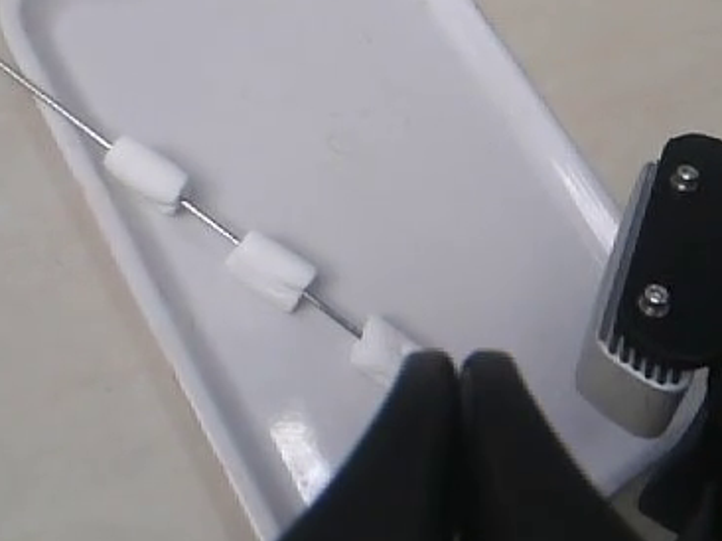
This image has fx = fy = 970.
whether the spot at (391, 536) is farther from the viewer than the spot at (180, 117)
Return a boolean. Answer: false
whether the spot at (515, 137) is farther from the viewer than the spot at (223, 429)
Return a boolean. Answer: true
Can you estimate how far the spot at (391, 536) is from the spot at (515, 137)? In inches, please. Reply in plain English. Answer: ~14 in
Give me the range from the camera to the spot at (622, 141). In inches, please. Reply in plain English. Answer: It's about 17 in away.
